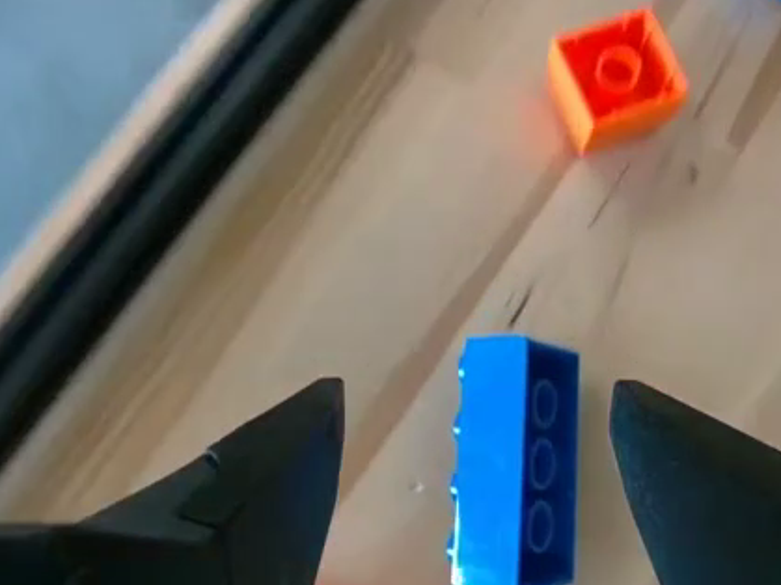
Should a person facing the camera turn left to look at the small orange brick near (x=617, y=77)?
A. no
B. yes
B
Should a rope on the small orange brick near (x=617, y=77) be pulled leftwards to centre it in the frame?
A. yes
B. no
A
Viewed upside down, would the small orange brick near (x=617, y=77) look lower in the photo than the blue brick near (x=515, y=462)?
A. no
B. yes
B
